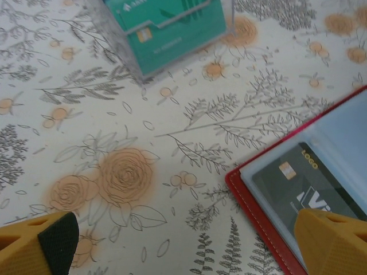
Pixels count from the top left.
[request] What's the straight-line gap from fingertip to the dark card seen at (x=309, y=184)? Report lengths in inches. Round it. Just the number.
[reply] 4
